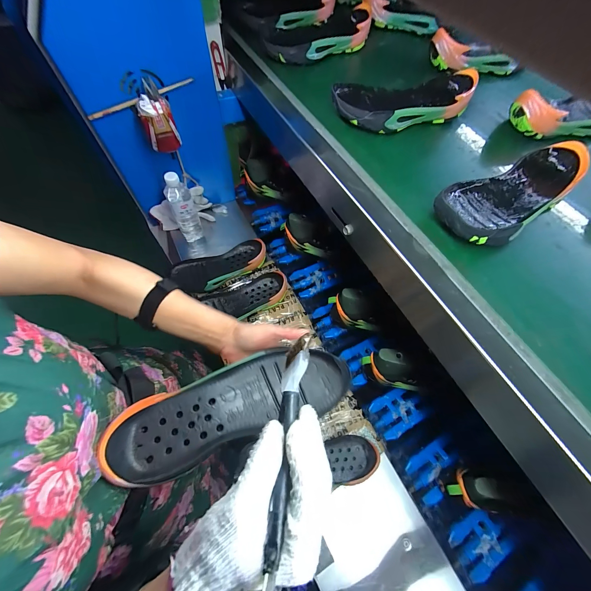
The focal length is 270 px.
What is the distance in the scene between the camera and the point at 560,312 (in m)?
0.341

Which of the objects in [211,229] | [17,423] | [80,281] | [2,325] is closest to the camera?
[17,423]

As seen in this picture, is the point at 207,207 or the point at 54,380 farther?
the point at 207,207

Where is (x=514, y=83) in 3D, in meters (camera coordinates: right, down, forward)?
(0.485, -0.469, 0.592)

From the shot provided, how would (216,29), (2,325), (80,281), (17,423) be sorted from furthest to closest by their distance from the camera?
(216,29)
(80,281)
(2,325)
(17,423)

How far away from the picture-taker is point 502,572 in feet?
1.821

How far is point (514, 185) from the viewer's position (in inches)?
16.02

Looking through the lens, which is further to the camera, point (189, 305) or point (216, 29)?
point (216, 29)

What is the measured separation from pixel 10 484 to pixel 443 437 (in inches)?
29.64

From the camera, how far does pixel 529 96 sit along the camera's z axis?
1.548 feet

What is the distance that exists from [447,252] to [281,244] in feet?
1.783

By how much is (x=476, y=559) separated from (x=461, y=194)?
27.98 inches

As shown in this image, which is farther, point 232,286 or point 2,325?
point 232,286

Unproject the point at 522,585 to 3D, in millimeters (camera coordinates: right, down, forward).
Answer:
(451, 579, 529)

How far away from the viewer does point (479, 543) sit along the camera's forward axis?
545 millimetres

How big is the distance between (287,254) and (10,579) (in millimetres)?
761

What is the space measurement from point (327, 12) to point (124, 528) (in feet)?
3.420

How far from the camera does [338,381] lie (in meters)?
0.351

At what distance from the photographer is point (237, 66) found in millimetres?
608

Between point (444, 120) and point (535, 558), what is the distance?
90.3cm

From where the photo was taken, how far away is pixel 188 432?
30.0cm

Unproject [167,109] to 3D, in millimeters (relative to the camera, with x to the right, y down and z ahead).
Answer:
(-269, -388, 557)

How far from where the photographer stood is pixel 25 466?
0.158 m
